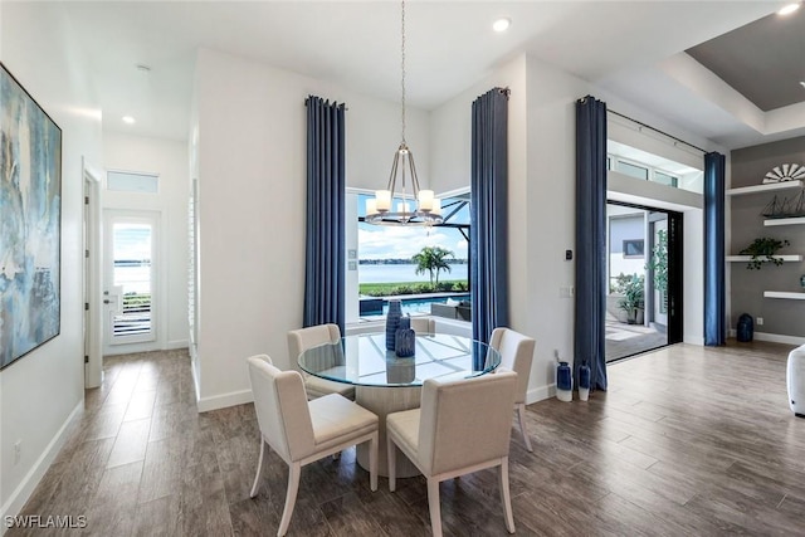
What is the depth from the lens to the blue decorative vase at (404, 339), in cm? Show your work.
Opposite edges: (405, 316), (405, 358)
Physical span across the line of sight ≈ 31.0 cm
Apparent span = 358 − 316 = 42 px
Focal length ≈ 360 px
Distance from the camera = focal length × physical span / apparent span = 360 × 31.0 / 42 = 265.7 cm
